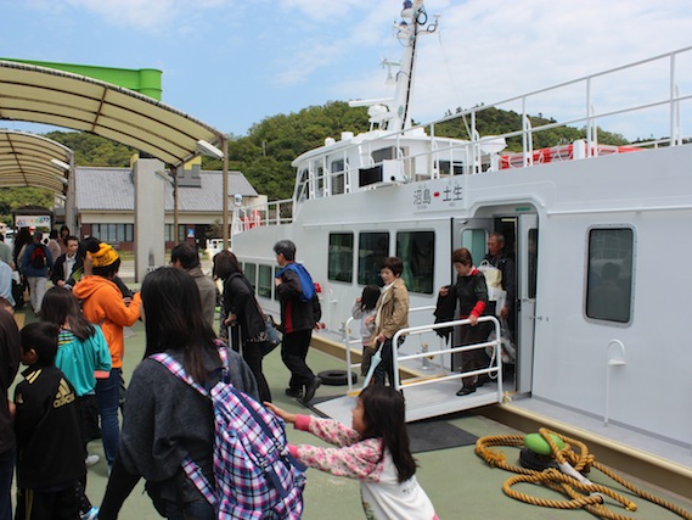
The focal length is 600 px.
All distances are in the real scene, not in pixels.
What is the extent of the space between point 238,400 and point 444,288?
459cm

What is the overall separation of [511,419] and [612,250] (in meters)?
1.90

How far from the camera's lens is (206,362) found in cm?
223

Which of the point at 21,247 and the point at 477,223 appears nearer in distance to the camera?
the point at 477,223

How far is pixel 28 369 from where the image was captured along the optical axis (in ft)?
10.6

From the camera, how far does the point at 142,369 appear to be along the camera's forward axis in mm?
2175

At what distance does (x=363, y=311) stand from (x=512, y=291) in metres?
1.72

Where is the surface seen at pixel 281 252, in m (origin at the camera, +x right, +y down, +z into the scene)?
(-0.71, -0.08, 6.60)

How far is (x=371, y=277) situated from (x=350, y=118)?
129ft

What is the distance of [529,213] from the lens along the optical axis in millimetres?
6465

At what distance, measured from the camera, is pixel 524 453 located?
198 inches

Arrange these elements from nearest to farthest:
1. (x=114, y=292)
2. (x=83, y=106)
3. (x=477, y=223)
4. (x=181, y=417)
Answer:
1. (x=181, y=417)
2. (x=114, y=292)
3. (x=477, y=223)
4. (x=83, y=106)

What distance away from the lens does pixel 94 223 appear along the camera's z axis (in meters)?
47.7

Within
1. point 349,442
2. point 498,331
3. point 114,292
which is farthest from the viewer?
point 498,331

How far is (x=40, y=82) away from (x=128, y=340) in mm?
4493

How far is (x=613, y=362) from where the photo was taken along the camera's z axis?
5350mm

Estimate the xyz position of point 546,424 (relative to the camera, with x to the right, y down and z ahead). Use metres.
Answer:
(1.84, 1.51, 5.55)

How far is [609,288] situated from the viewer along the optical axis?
5535mm

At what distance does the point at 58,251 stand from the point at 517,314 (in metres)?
11.4

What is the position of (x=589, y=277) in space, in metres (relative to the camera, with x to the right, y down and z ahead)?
(2.30, 0.16, 5.73)

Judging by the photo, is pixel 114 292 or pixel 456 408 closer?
pixel 114 292

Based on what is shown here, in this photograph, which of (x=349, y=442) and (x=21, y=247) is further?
(x=21, y=247)

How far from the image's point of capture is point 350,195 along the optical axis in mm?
9651
